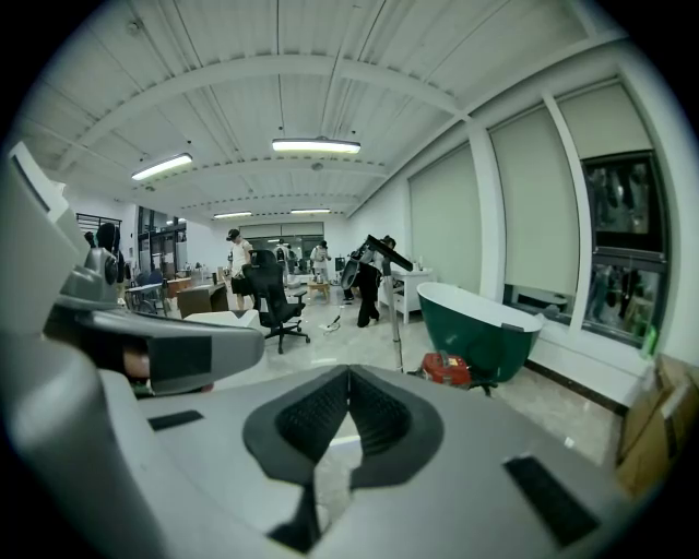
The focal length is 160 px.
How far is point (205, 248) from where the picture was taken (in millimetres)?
4525

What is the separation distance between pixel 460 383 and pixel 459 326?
25.68 inches

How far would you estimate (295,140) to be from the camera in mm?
1670

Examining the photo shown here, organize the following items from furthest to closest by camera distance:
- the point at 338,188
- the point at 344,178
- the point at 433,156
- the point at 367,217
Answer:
the point at 367,217 > the point at 338,188 > the point at 344,178 > the point at 433,156

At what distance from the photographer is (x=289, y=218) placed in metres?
4.963

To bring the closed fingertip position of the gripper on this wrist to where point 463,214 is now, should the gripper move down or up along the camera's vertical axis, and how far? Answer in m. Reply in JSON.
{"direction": "up", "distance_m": 0.960}

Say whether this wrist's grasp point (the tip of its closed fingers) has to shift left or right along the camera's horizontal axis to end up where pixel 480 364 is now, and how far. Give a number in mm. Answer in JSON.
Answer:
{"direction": "right", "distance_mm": 1118}

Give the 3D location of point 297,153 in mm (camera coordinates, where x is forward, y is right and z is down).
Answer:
(2382, -928, -2230)

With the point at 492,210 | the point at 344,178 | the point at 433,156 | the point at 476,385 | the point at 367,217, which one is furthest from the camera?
the point at 367,217

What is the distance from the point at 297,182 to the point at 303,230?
1.761 m

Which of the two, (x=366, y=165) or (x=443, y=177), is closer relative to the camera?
(x=443, y=177)

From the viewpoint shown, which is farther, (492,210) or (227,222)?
(227,222)

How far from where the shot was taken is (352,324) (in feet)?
8.118

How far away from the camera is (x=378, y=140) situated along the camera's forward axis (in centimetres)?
216.6

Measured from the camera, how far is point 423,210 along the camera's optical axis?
2.661 meters

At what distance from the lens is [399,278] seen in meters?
2.475

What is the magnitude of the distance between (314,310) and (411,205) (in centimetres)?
281.9

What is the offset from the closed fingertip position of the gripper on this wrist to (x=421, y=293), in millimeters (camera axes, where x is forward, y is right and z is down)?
(1581, 757, 75)

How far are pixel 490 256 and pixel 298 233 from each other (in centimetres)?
500.4

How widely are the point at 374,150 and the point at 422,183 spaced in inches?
41.17

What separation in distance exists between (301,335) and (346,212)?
4453 millimetres

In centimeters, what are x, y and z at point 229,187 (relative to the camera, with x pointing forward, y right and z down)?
(307.6, -285.7, -222.4)

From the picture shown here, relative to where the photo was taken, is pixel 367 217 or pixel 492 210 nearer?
pixel 492 210

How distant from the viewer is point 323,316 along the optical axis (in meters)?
2.891

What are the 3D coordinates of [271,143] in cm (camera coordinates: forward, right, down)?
(199.2, -124.4, -215.8)

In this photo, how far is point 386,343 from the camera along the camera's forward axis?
73.92 inches

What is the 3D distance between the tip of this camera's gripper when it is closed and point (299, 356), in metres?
1.798
